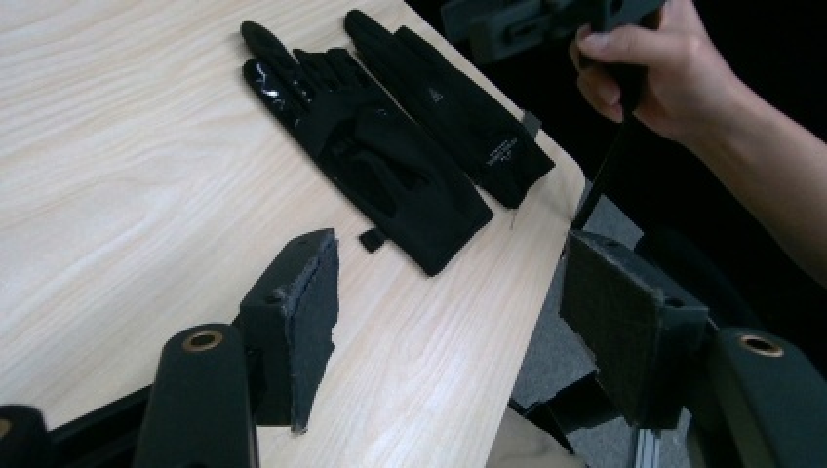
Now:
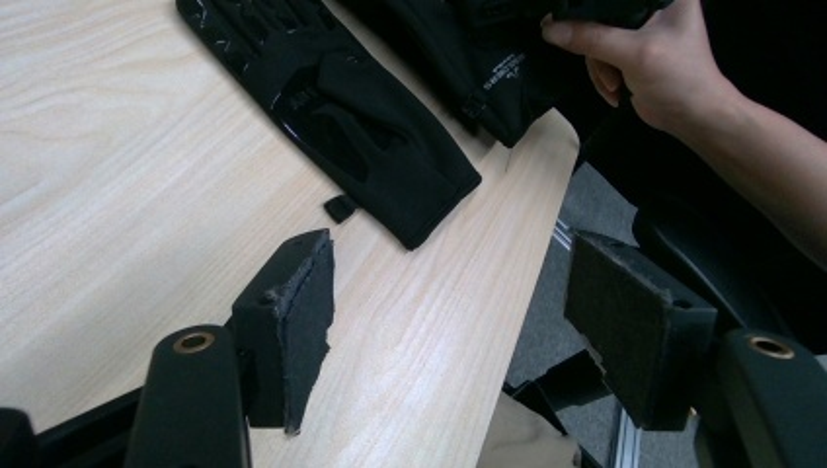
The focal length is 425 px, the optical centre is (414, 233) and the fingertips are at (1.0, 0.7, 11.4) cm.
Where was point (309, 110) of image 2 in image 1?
[347, 156]
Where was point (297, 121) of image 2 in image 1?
[338, 166]
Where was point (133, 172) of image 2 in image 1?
[210, 209]
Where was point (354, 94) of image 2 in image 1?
[384, 142]
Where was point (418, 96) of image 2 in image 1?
[438, 147]
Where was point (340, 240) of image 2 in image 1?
[372, 266]
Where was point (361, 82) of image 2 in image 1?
[391, 132]
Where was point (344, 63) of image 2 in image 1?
[376, 115]
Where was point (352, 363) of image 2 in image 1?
[381, 371]
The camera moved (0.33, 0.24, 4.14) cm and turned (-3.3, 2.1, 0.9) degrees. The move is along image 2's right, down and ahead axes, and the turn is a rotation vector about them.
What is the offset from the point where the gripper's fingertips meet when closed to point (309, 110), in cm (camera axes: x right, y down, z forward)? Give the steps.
Match in image 1: (347, 156)
Lens distortion: small
Without the rotation = (347, 156) rotated by (3.3, -2.1, -0.9) degrees = (329, 131)
Shift in y = 131 − 110 = 21 px
Pixels from centre = 131 − 233 = -102 px
Depth = (focal length × move down − pixels from centre × move ahead) / shift = (425 × 0.24 − (-102) × 4.14) / 21 = (102 − (-422.28)) / 21 = 524.28 / 21 = 25.0 cm
Right of the camera = (x − centre x) × depth / focal length = (309 − 414) × 25.0 / 425 = -6.2 cm
Down from the camera = (y − centre y) × depth / focal length = (110 − 233) × 25.0 / 425 = -7.2 cm
From the fingertips = (right, down, depth) − fingertips = (-6.2, -7.2, 25.0) − (1.0, 0.7, 11.4) = (-7.2, -7.9, 13.6) cm
If I closed now, would that point be between the fingertips? no
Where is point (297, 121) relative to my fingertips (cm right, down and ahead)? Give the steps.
Match in image 1: (338, 166)
Lens distortion: small
Without the rotation = (338, 166) rotated by (3.3, -2.1, -0.9) degrees = (320, 141)
Shift in x = 320 − 297 = 23 px
Pixels from centre = 320 − 414 = -94 px
Depth = (focal length × move right − pixels from centre × move ahead) / shift = (425 × 0.33 − (-94) × 4.14) / 23 = (140.25 − (-389.16)) / 23 = 529.41 / 23 = 23.0 cm
Right of the camera = (x − centre x) × depth / focal length = (297 − 414) × 23.0 / 425 = -6.3 cm
Down from the camera = (y − centre y) × depth / focal length = (121 − 233) × 23.0 / 425 = -6.1 cm
From the fingertips = (right, down, depth) − fingertips = (-6.3, -6.1, 23.0) − (1.0, 0.7, 11.4) = (-7.3, -6.8, 11.6) cm
If I closed now, would that point be between the fingertips? no
